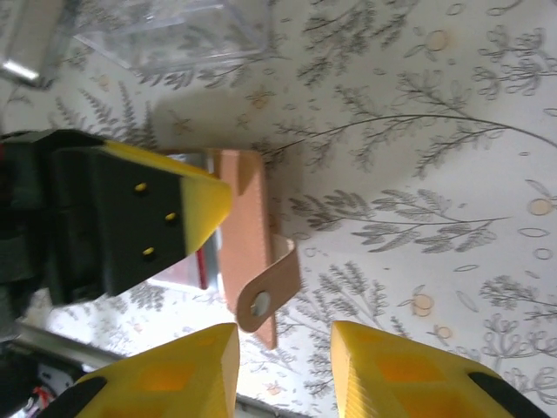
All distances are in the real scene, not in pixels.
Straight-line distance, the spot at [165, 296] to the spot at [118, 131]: 0.132 metres.
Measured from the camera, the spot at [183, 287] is 0.242 metres away.
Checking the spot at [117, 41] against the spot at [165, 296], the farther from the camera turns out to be the spot at [165, 296].
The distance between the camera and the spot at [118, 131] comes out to 0.250 metres.
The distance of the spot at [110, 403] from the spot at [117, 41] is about 0.244 metres.
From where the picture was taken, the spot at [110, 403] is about 0.056 metres away.
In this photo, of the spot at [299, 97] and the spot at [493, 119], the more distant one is the spot at [299, 97].
